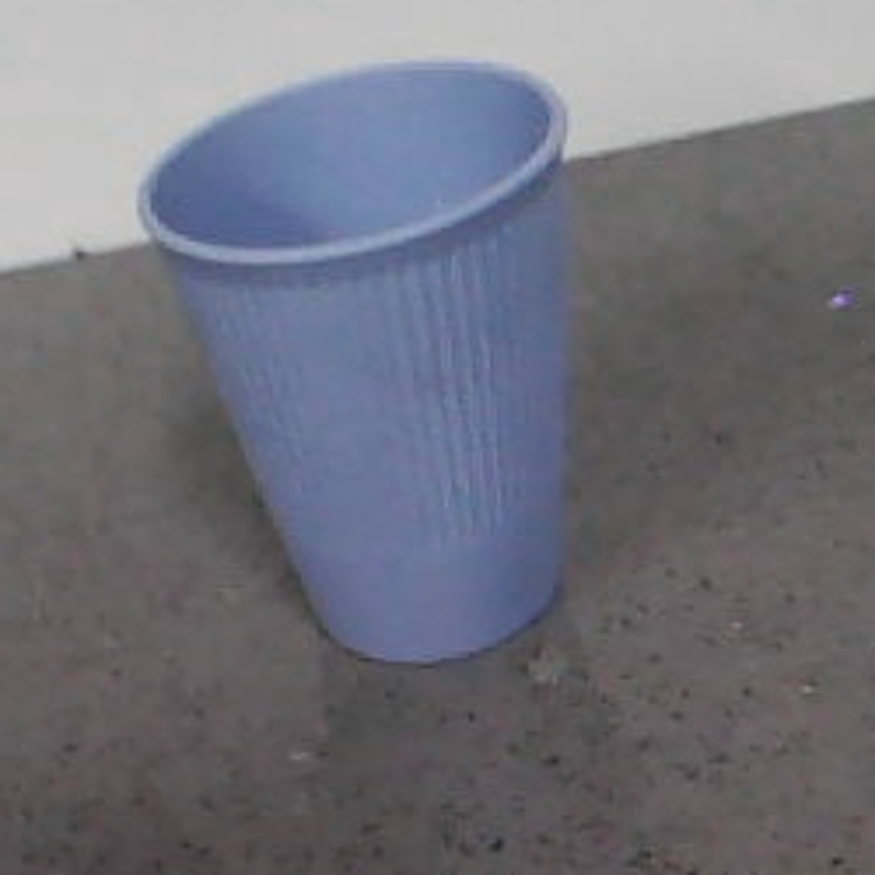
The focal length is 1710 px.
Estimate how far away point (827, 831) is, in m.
0.31
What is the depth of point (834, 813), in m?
0.31
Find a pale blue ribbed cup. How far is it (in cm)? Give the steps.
Position in the image: (400, 159)
Opposite edges: (353, 71), (353, 649)
Size in pixels = 649 − 71 = 578 px
Real size ≈ 11.8 cm
Depth = focal length × real size ÷ size in pixels = 1710 × 11.8 ÷ 578 = 34.9 cm
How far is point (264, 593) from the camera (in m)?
0.40
